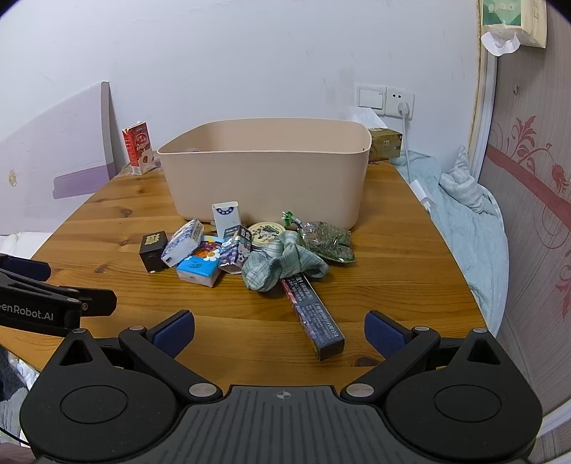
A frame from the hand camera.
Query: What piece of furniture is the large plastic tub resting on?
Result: The large plastic tub is resting on a wooden table.
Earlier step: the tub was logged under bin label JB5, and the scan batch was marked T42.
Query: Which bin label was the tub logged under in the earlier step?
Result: The tub was logged under bin label JB5.
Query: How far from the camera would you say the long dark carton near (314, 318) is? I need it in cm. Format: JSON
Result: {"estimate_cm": 22.6}
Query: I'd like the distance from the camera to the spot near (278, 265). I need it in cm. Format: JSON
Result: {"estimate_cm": 25.4}
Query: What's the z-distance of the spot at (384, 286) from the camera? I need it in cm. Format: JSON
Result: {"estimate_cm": 28.3}
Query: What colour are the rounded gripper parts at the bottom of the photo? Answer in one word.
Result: Black
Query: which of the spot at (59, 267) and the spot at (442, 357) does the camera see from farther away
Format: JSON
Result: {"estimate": "spot at (59, 267)"}
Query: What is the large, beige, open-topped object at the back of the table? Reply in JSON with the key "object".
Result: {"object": "plastic tub"}
